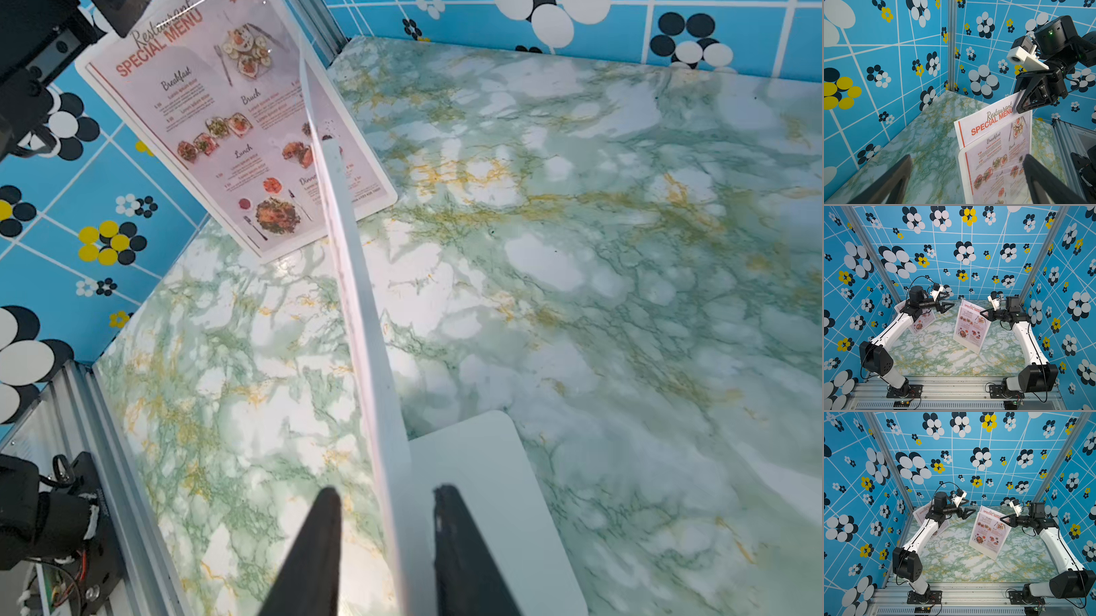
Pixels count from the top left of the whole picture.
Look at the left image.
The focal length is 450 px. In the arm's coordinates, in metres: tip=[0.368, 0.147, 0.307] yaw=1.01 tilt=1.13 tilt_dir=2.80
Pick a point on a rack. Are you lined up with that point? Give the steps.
Rack: pixel (494, 509)
Going straight down, the gripper lands at: (377, 512)
Offset right in the picture ≈ -0.041 m (measured parallel to the ground, though from here the point appears right of the landing spot)
Offset up in the picture ≈ 0.041 m
Picture right, in the arm's axes = (cos(yaw), sin(yaw)) = (cos(1.01), sin(1.01)) = (0.532, 0.847)
Picture up, in the arm's axes = (-sin(yaw), cos(yaw)) = (-0.847, 0.532)
Move = offset right × picture right + offset up × picture up = -0.041 × (0.532, 0.847) + 0.041 × (-0.847, 0.532) = (-0.057, -0.013) m
Target = tip + move = (0.368, 0.147) + (-0.057, -0.013) = (0.311, 0.134) m
Length of the move = √((-0.057)² + (-0.013)²) = 0.058 m
Lined up (within 0.02 m)? 0.058 ≥ 0.02, so no
